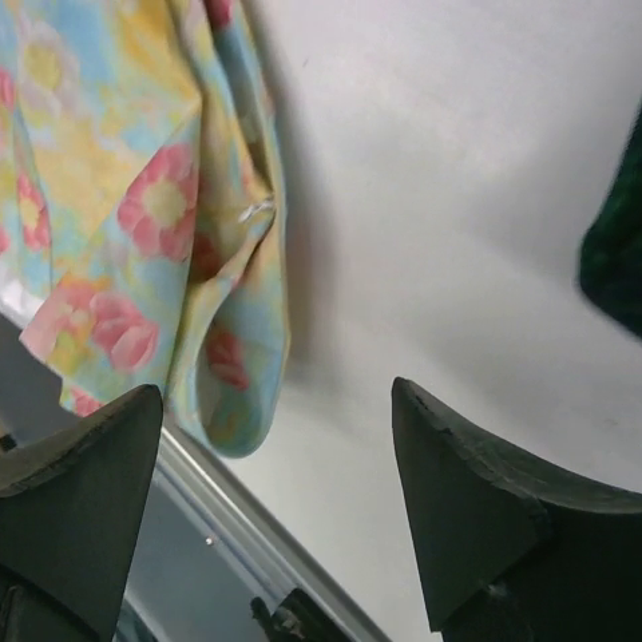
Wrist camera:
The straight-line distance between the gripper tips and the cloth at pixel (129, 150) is 166 millimetres.
